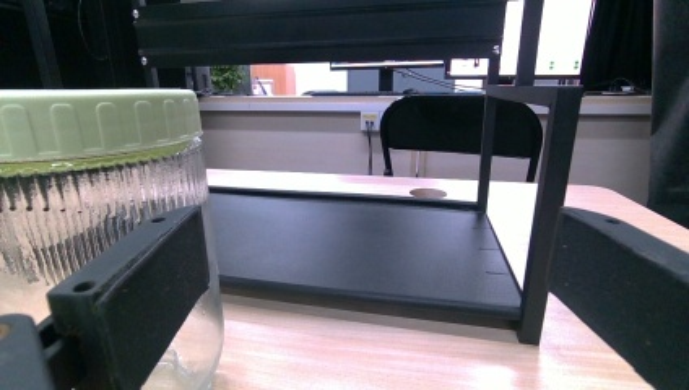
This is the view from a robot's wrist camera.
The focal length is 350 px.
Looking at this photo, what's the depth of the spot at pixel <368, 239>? approximately 0.308 m
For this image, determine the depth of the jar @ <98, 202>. approximately 0.098 m
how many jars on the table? Just one.
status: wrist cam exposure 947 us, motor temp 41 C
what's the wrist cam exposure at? The wrist cam exposure is 947 us.
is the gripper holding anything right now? No, its jaws are open with nothing held between them, though the left one is right by the jar.
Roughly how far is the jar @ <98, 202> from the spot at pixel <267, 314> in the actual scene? approximately 0.148 m
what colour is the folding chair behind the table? The chair is black.
